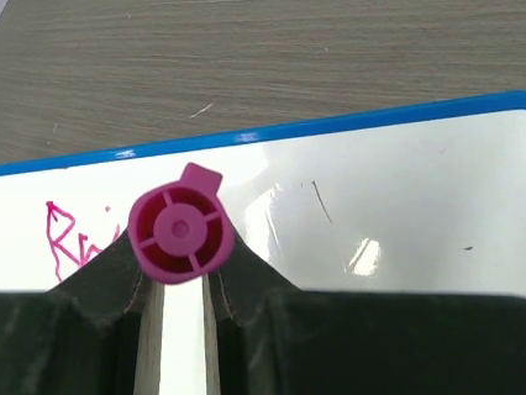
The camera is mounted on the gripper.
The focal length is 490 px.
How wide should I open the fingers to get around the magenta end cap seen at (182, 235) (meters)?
0.017 meters
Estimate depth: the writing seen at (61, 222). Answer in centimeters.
24.2 centimeters
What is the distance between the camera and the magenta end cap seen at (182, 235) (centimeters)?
8.3 centimeters
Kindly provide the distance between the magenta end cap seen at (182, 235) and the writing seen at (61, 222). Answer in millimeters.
172 millimeters
